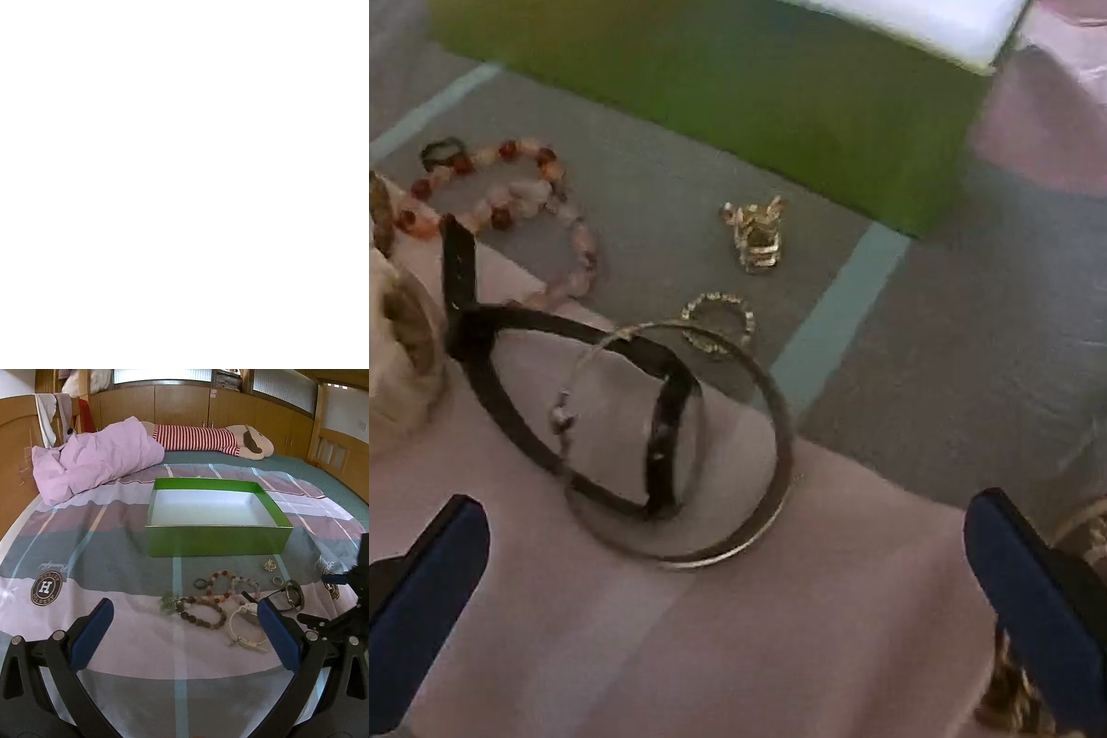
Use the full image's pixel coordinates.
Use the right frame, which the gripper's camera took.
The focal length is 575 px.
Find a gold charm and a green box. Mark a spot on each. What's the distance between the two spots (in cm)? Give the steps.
Gold charm: pixel (757, 236), depth ≈ 18.1 cm
Green box: pixel (730, 36), depth ≈ 16.6 cm
Gap in the image plane ≈ 6.5 cm
Depth gap = 18.1 - 16.6 = 1.5 cm
Total distance = sqrt(gap in the image plane^2 + depth gap^2) = sqrt(6.5^2 + 1.5^2) = 6.7 cm
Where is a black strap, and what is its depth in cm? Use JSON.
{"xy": [563, 380], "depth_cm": 15.6}
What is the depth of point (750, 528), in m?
0.136
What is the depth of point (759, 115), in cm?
18.7
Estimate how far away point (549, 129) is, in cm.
21.6
